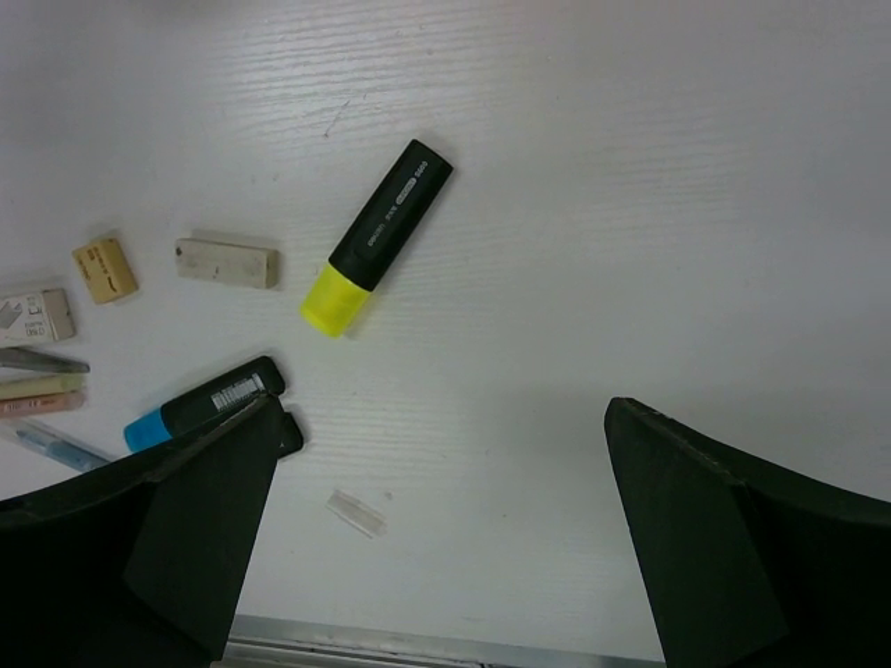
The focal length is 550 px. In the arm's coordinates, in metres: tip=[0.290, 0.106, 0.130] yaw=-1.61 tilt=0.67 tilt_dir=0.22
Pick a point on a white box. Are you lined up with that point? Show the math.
White box: pixel (35, 319)
Where the gripper would land, going straight down: (497, 318)
Offset right in the image ~ -0.266 m
Offset up in the image ~ -0.005 m
Image right, in the arm's axes = (cos(yaw), sin(yaw)) = (cos(-1.61), sin(-1.61)) = (-0.039, -0.999)
Image up, in the arm's axes = (-sin(yaw), cos(yaw)) = (0.999, -0.039)
Move = offset right * image right + offset up * image up = -0.266 * (-0.039, -0.999) + (-0.005) * (0.999, -0.039) = (0.005, 0.266) m
Goal = tip + move = (0.290, 0.106) + (0.005, 0.266) = (0.295, 0.372) m
Distance to move = sqrt(0.005**2 + 0.266**2) = 0.266 m
Lined up (within 0.02 m)? 0.266 >= 0.02, so no
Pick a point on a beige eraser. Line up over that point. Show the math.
Beige eraser: pixel (205, 260)
Where the gripper would land, going straight down: (497, 318)
Offset right in the image ~ -0.153 m
Offset up in the image ~ 0.028 m
Image right, in the arm's axes = (cos(yaw), sin(yaw)) = (cos(-1.61), sin(-1.61)) = (-0.039, -0.999)
Image up, in the arm's axes = (-sin(yaw), cos(yaw)) = (0.999, -0.039)
Move = offset right * image right + offset up * image up = -0.153 * (-0.039, -0.999) + 0.028 * (0.999, -0.039) = (0.034, 0.152) m
Goal = tip + move = (0.290, 0.106) + (0.034, 0.152) = (0.324, 0.258) m
Distance to move = sqrt(0.034**2 + 0.152**2) = 0.156 m
Lined up to begin with (within 0.02 m)? 0.156 >= 0.02, so no
